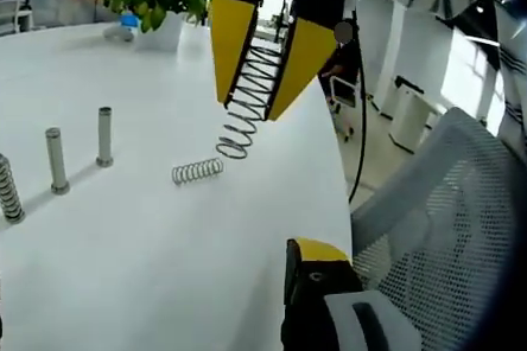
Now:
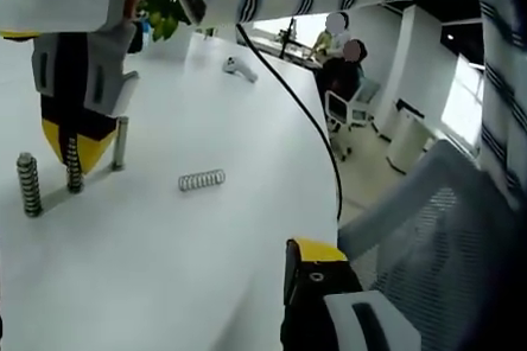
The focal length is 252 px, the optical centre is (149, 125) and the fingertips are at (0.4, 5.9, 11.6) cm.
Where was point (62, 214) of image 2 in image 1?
[47, 214]
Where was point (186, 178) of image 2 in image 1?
[180, 169]
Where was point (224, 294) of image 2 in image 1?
[229, 289]
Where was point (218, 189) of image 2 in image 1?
[216, 180]
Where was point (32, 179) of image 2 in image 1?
[7, 181]
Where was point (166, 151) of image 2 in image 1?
[158, 142]
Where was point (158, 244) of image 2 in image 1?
[151, 243]
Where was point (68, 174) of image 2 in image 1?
[52, 174]
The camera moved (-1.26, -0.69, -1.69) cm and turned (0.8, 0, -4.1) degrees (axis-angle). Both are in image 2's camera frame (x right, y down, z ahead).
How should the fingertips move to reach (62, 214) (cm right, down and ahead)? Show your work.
Match in image 1: (47, 214)
Lens distortion: too large to triangulate
Depth ≈ 19.6 cm
Right of the camera ≈ -7.4 cm
Down from the camera ≈ 7.5 cm
Offset = (right, down, depth) − fingertips = (-7.4, 7.5, 19.6) − (0.4, 5.9, 11.6) = (-7.8, 1.6, 8.0) cm
Would closing now pinch that exact spot? no
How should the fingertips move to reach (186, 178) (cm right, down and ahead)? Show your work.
Match in image 1: (180, 169)
Lens distortion: small
Without the rotation = (180, 169) rotated by (-0.8, 0, 4.1) degrees = (177, 175)
Parallax in x = 177 − 186 = -9 px, too small to triangulate
Depth ≈ 25.3 cm
Right of the camera ≈ 3.9 cm
Down from the camera ≈ 5.4 cm
Offset = (right, down, depth) − fingertips = (3.9, 5.4, 25.3) − (0.4, 5.9, 11.6) = (3.5, -0.5, 13.7) cm
Would closing now pinch that exact spot? no
